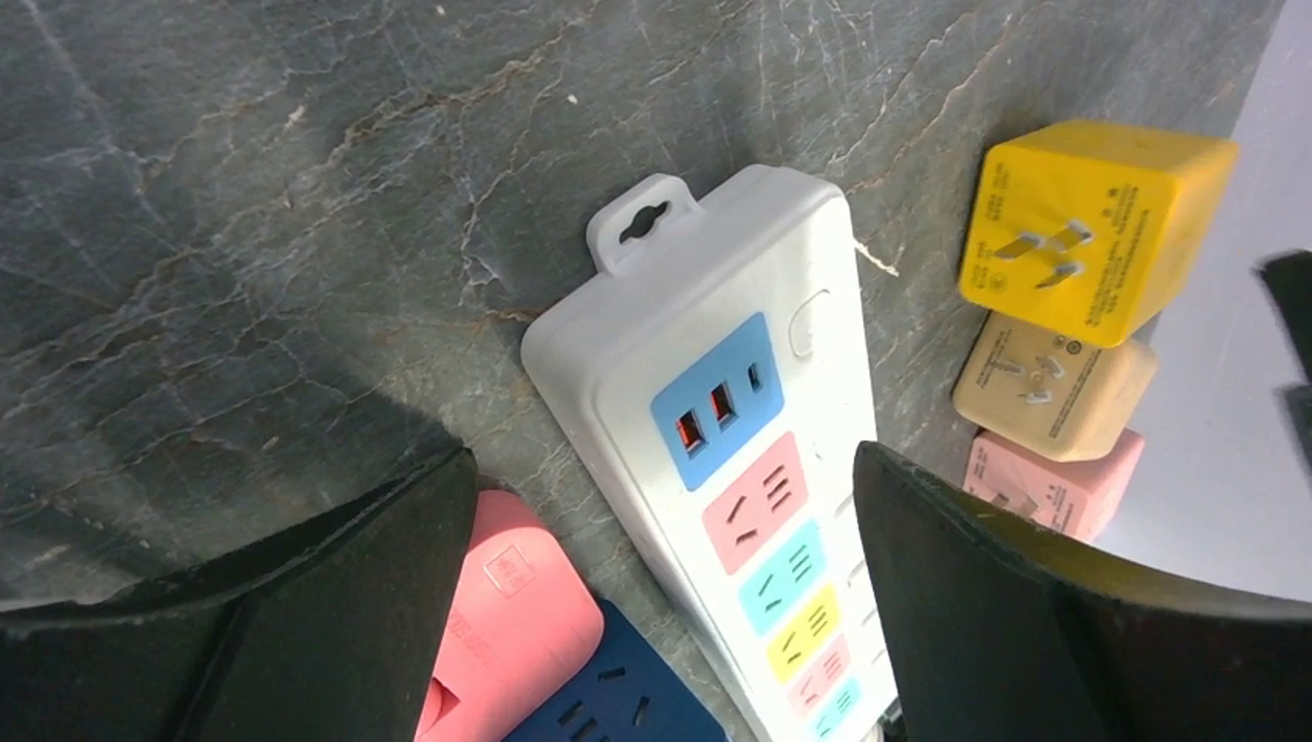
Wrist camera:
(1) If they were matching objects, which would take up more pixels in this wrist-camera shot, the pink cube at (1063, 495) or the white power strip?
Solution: the white power strip
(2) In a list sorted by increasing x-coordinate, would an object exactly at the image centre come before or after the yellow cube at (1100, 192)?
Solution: before
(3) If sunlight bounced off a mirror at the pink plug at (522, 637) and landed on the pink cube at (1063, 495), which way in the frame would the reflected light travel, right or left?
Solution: right
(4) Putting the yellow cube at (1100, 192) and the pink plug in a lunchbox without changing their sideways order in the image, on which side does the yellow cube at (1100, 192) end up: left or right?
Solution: right
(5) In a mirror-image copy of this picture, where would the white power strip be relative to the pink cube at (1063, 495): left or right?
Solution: right
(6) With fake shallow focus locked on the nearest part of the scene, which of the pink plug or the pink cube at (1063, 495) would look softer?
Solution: the pink cube
